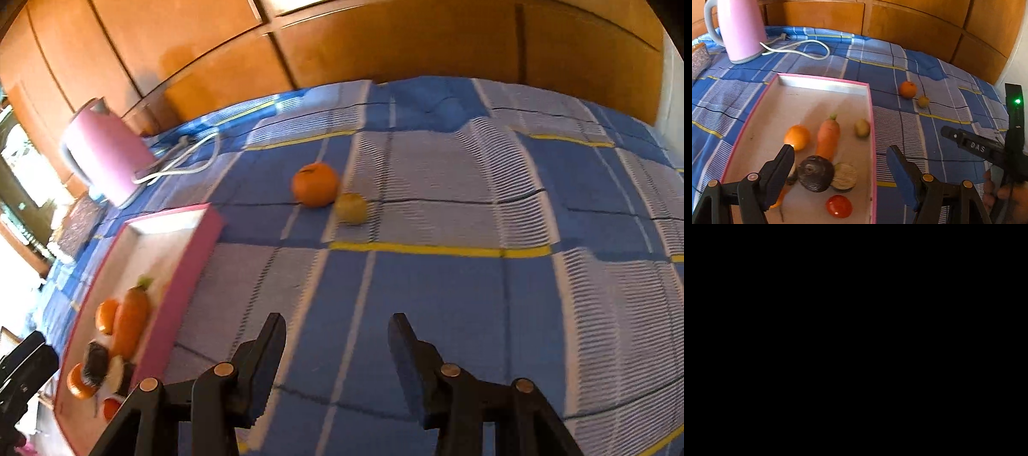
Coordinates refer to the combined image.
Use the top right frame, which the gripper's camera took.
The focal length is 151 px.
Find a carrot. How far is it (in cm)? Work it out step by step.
Position in the image: (828, 138)
Opposite edges: (816, 135), (839, 140)
Span in the image = √((839 - 816)² + (140 - 135)²) = 24 px
Actual span ≈ 3.2 cm
Depth = focal length · actual span / span in the image = 151 · 3.2 / 24 = 20.1 cm
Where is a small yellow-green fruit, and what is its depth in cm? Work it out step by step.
Position in the image: (862, 128)
Opposite edges: (862, 118), (862, 138)
Span in the image = 138 - 118 = 20 px
Actual span ≈ 3.0 cm
Depth = focal length · actual span / span in the image = 151 · 3.0 / 20 = 22.6 cm
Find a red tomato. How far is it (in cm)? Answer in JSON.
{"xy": [839, 206], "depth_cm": 13.8}
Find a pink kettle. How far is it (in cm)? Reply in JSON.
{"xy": [739, 23], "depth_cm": 30.2}
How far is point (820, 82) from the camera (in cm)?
29.4
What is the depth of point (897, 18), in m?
0.428
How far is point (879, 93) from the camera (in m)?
0.321
